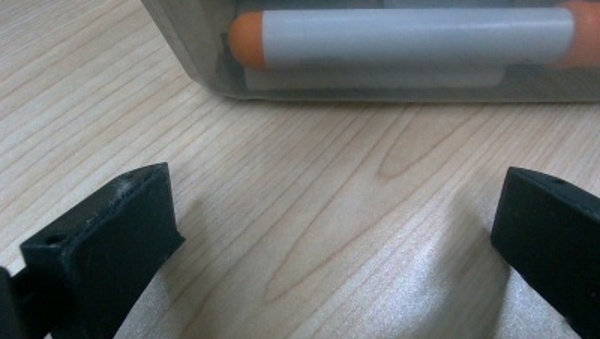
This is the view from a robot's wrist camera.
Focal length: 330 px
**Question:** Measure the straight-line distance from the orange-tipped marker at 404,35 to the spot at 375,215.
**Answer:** Straight line: 5.2 centimeters.

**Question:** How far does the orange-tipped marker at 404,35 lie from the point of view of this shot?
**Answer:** 8.6 centimeters.

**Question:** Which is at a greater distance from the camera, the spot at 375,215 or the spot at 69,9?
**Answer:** Farther: the spot at 69,9

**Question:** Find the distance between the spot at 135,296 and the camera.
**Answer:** About 7.1 centimeters from the camera.

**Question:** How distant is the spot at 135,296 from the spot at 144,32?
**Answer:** 10.4 centimeters

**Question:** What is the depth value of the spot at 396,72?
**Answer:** It's roughly 9.6 centimeters from the lens.

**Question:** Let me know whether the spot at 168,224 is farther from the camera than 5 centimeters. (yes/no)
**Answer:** yes

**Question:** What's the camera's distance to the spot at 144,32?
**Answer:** Its depth is about 12.9 centimeters.

